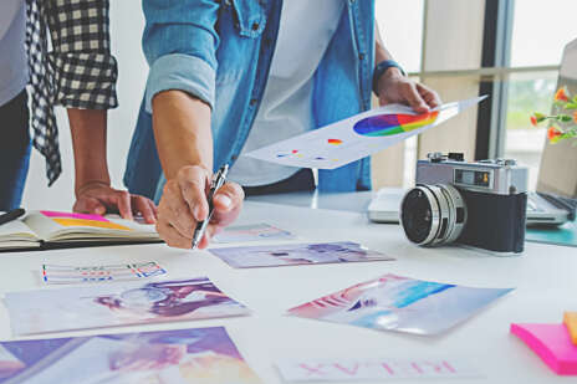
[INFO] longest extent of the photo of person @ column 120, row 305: 17.1 cm
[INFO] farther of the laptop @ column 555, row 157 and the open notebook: the laptop
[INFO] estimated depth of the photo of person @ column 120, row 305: 66.4 cm
